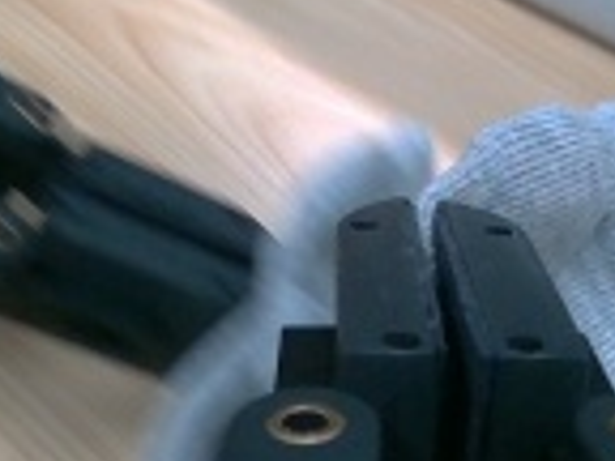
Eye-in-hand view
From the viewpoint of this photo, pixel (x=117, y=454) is 162 mm away.
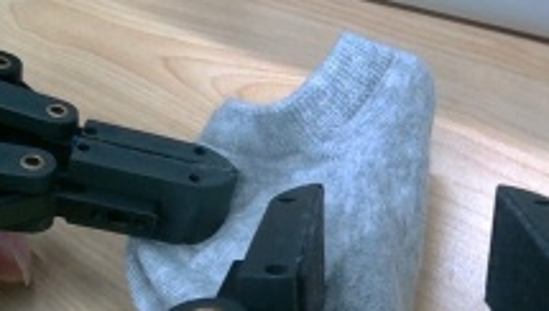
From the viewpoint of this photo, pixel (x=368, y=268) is 98 mm away.
